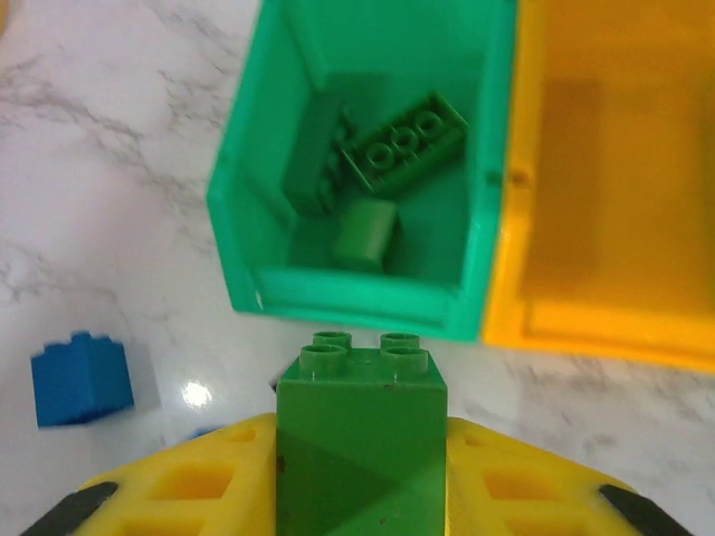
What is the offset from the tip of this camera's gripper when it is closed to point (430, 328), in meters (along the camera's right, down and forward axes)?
(0.033, -0.010, 0.106)

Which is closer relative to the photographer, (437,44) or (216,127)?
(437,44)

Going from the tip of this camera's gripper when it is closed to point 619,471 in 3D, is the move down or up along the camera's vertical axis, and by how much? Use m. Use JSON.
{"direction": "down", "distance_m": 0.056}

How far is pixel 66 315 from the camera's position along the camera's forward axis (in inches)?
10.49

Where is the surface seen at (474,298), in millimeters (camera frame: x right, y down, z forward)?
(49, 11, 183)

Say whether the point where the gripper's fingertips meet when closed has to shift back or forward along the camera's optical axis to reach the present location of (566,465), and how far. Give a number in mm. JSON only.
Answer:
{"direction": "back", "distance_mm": 23}

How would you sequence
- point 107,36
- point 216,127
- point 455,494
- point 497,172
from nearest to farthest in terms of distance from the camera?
point 455,494
point 497,172
point 216,127
point 107,36

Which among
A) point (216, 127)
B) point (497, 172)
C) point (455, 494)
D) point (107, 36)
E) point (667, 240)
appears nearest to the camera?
point (455, 494)

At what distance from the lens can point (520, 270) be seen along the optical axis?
0.17 meters

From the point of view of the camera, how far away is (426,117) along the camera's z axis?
0.24 meters

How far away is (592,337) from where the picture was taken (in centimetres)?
18.4

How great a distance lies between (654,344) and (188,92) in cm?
31.0

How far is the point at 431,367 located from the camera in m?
0.09

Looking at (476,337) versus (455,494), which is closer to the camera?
(455,494)

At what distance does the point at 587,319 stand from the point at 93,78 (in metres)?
0.36

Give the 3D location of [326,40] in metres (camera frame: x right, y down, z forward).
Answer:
(-0.018, -0.136, 0.257)

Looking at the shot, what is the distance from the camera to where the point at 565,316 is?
0.18 metres

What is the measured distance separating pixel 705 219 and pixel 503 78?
0.13m

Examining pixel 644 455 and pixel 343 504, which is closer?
pixel 343 504

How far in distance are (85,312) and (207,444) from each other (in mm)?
235

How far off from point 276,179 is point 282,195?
11 mm

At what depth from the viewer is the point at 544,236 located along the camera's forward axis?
23.2 centimetres

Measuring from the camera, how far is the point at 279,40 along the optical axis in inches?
8.46

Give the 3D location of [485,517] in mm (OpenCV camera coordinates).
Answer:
(17, 32, 56)

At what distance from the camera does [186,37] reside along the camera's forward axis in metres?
0.32

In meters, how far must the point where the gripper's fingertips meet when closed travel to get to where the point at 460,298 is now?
0.10
